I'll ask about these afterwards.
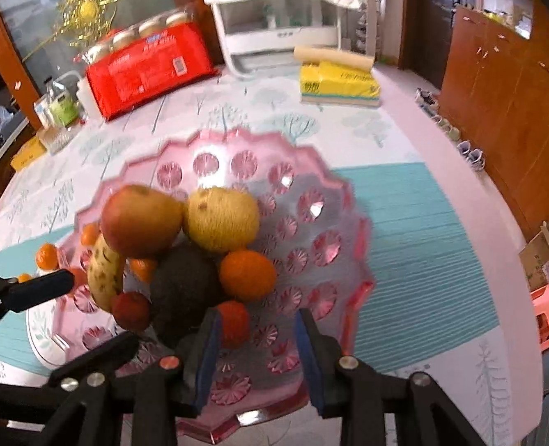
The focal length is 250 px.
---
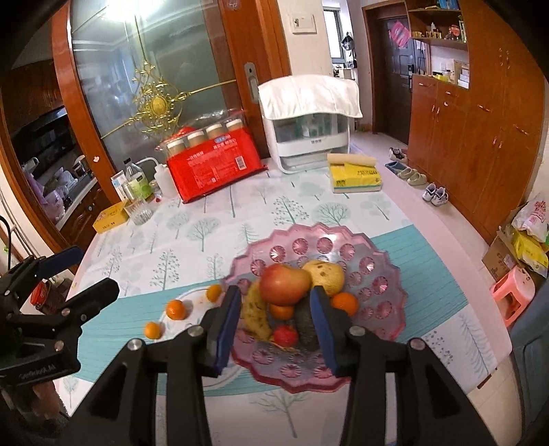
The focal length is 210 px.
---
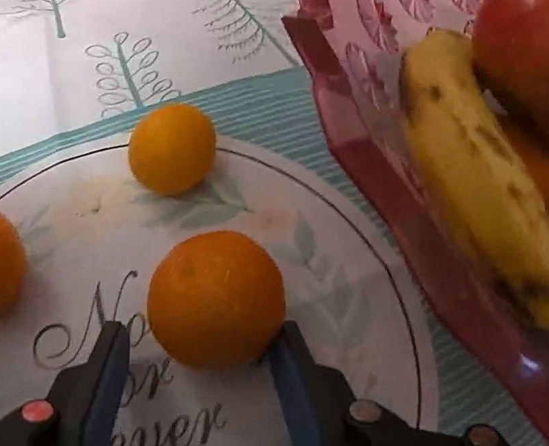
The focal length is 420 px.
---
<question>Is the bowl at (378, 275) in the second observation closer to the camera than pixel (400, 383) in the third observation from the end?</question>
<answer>nope</answer>
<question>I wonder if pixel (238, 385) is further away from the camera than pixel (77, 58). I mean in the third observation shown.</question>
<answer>nope</answer>
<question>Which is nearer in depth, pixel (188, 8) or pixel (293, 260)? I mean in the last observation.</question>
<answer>pixel (293, 260)</answer>
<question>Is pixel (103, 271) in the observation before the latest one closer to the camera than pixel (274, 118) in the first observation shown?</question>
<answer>nope</answer>
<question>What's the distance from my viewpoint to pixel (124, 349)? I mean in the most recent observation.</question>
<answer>4.2 inches</answer>
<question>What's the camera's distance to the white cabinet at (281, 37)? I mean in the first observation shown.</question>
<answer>15.7 inches</answer>
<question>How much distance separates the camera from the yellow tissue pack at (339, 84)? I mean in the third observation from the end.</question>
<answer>14.2 inches</answer>
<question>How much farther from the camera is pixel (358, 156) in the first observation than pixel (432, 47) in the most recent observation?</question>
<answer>7.2 inches</answer>
